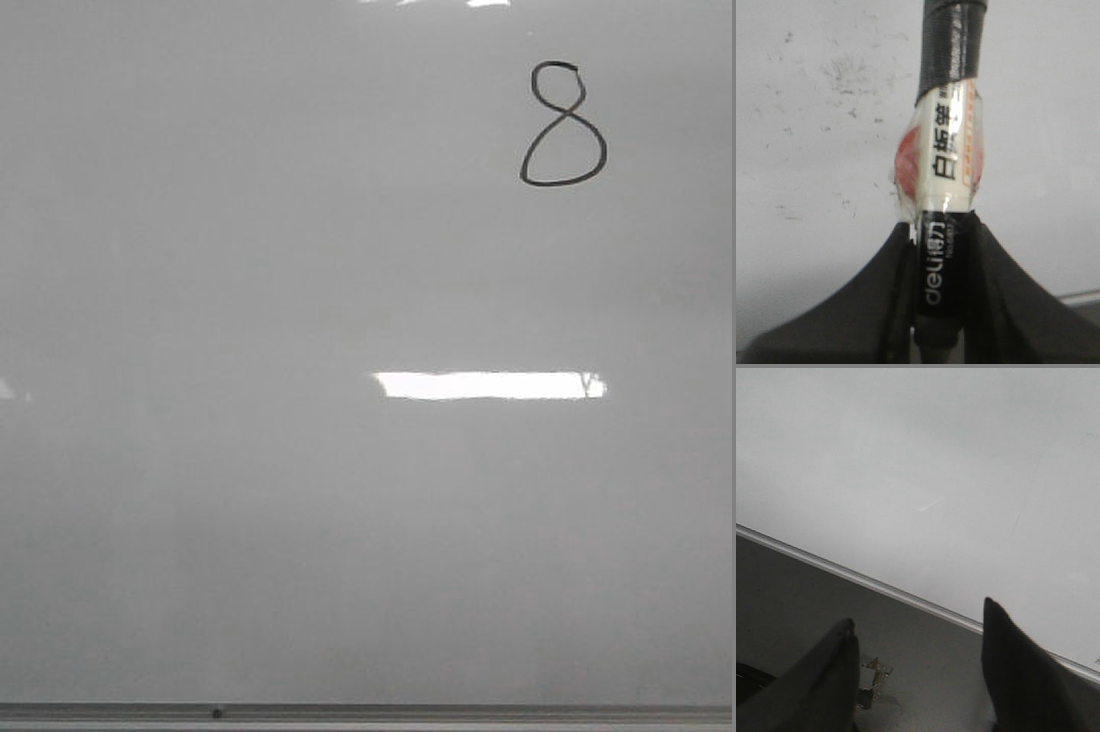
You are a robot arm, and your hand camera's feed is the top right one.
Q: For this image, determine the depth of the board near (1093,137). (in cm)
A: 29.9 centimetres
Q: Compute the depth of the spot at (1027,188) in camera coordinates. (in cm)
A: 31.9 centimetres
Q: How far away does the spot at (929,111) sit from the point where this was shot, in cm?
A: 10.6 centimetres
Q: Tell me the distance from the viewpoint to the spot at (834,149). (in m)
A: 0.296 metres
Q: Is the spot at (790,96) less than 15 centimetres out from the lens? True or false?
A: false
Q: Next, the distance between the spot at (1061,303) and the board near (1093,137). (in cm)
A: 26.3 centimetres
